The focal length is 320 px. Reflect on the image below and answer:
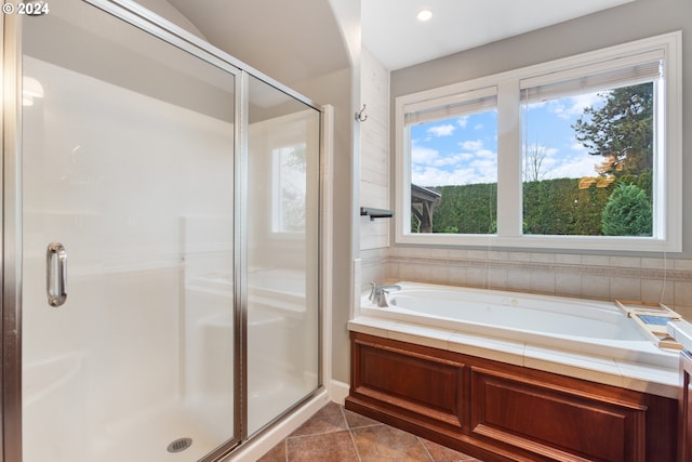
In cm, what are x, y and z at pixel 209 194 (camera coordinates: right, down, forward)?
(-81, -22, 190)

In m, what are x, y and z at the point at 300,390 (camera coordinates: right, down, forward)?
(-0.29, 1.01, 2.04)

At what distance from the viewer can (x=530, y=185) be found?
2678 millimetres

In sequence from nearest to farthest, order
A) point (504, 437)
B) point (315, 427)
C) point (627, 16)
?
point (504, 437)
point (315, 427)
point (627, 16)

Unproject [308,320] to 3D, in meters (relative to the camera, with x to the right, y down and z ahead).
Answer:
(-0.25, 0.60, 2.14)

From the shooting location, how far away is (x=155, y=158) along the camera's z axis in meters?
1.93

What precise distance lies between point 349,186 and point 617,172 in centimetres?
203

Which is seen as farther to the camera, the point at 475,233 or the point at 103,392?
the point at 475,233

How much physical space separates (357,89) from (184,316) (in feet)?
6.07

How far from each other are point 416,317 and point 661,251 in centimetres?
178

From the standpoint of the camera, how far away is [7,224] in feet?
3.14

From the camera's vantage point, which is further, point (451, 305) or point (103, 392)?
point (451, 305)

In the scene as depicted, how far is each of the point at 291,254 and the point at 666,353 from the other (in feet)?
6.30

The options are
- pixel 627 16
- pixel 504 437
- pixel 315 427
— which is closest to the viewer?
pixel 504 437

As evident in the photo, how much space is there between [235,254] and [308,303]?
26.3 inches

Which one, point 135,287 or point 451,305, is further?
point 451,305

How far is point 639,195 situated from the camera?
2314 millimetres

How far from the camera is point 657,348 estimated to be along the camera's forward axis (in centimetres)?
146

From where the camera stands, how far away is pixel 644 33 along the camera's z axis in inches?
88.0

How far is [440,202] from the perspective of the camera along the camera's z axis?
10.2ft

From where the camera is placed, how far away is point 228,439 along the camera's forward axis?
1606 mm

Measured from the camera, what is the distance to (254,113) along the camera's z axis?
1.78 m

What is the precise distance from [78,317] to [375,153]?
245cm
